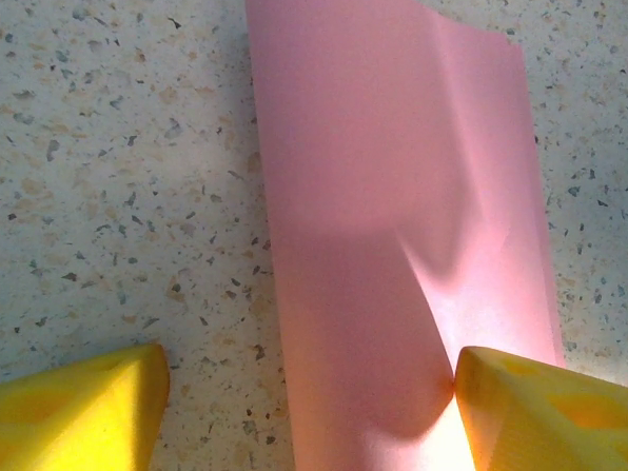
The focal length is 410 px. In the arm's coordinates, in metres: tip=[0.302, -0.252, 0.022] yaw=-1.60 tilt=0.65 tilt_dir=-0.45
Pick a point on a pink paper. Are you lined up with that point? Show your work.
Pink paper: pixel (408, 231)
Going straight down, the gripper lands at: (310, 368)
Error right in the picture ≈ 0.020 m
Error up in the picture ≈ 0.032 m
Picture right, in the arm's axes = (cos(yaw), sin(yaw)) = (cos(-1.60), sin(-1.60)) = (-0.029, -1.000)
Picture up, in the arm's axes = (-sin(yaw), cos(yaw)) = (1.000, -0.029)
Move = error right × picture right + error up × picture up = 0.020 × (-0.029, -1.000) + 0.032 × (1.000, -0.029) = (0.031, -0.021) m
Goal = tip + move = (0.302, -0.252) + (0.031, -0.021) = (0.333, -0.273) m
Length of the move = √(0.031² + (-0.021)²) = 0.037 m
Lined up (within 0.02 m)? 0.037 ≥ 0.02, so no
